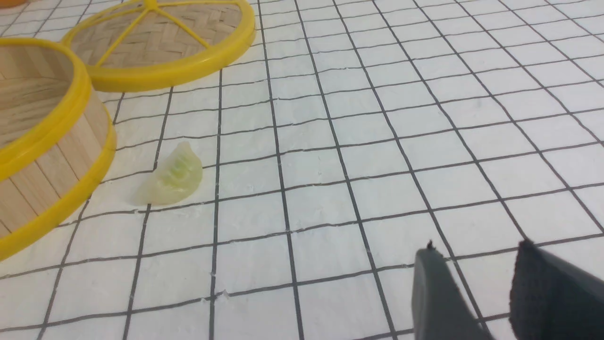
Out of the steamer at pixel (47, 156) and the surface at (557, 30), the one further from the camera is the surface at (557, 30).
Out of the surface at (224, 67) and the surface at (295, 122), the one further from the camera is the surface at (224, 67).
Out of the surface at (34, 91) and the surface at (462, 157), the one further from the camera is the surface at (34, 91).
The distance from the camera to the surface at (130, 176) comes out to 33.4 cm.
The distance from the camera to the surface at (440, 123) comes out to 34.7 cm.
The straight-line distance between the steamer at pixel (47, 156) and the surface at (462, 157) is 28.8 cm.
